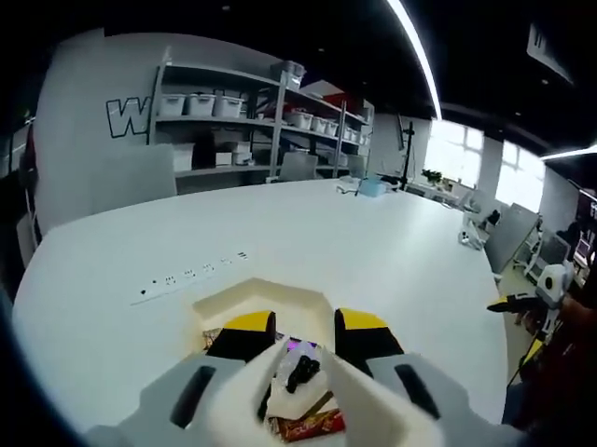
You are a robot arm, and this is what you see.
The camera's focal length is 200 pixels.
Q: How much more distant than the point at x=246, y=217 is the point at x=268, y=134? I need it in feet.
A: approximately 6.9 ft
Q: How far into the scene is the point at x=381, y=186, counting from the camera? I need it in feet.
A: approximately 3.9 ft
Q: Distance of the point at x=381, y=186 relative to the point at x=236, y=104? I need it in feet.
A: approximately 5.5 ft
Q: If I'm looking through this camera, how far away is the point at x=331, y=203? I need it in feet.
A: approximately 2.9 ft
Q: From where this photo was taken, how far away is the point at x=300, y=172? I need it in feet.
A: approximately 7.9 ft
